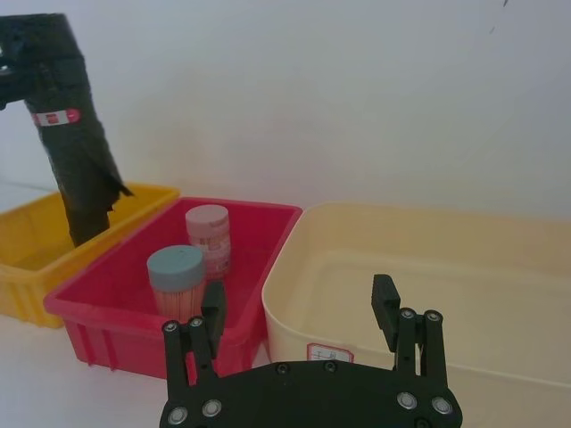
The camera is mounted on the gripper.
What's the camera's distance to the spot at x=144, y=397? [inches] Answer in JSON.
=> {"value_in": 11.3}
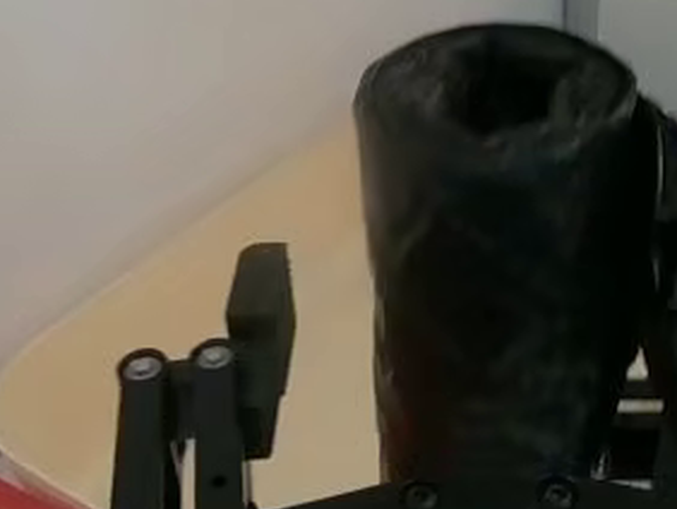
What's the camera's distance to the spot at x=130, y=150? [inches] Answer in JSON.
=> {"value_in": 18.4}
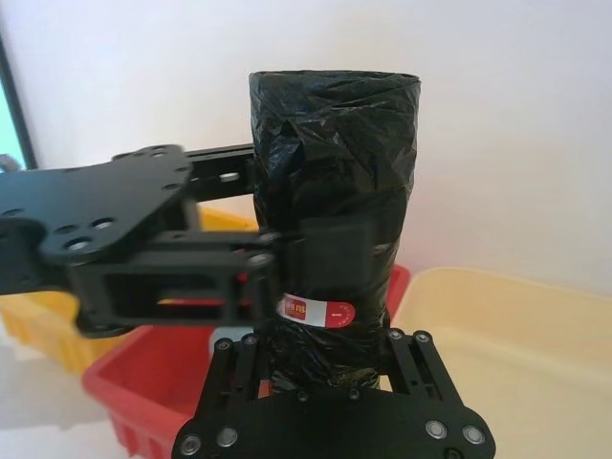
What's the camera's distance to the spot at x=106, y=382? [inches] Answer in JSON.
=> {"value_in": 9.8}
